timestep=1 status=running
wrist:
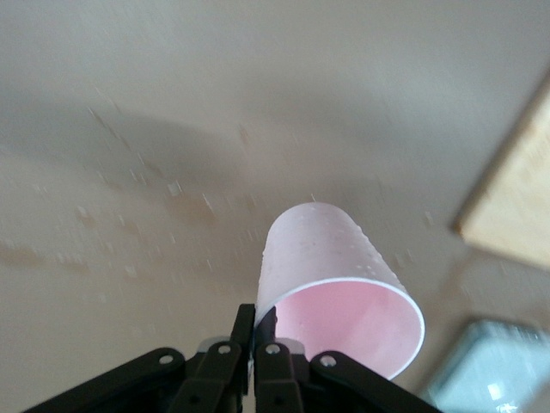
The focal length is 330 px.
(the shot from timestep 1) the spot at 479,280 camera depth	17 inches.
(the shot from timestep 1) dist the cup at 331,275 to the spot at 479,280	16 inches.
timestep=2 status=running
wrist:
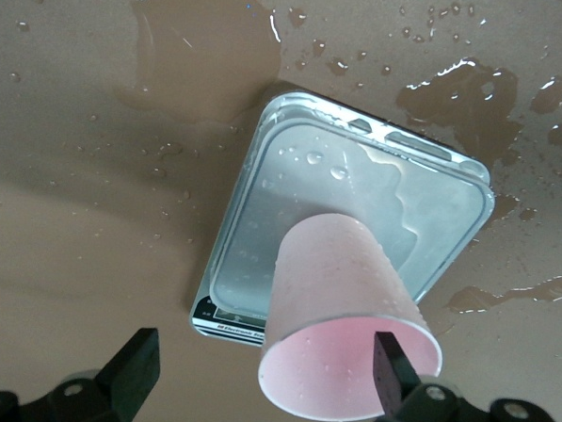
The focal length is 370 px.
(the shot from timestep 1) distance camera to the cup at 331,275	5 inches.
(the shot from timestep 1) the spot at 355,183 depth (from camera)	14 inches.
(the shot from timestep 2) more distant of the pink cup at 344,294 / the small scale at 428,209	The small scale.
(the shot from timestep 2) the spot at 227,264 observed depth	9 inches.
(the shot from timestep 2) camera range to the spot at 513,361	14 inches.
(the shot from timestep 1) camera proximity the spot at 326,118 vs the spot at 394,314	The spot at 394,314.
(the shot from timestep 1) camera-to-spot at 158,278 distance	15 inches.
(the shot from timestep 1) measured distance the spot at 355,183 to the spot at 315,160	2 inches.
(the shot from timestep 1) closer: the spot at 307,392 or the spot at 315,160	The spot at 307,392.
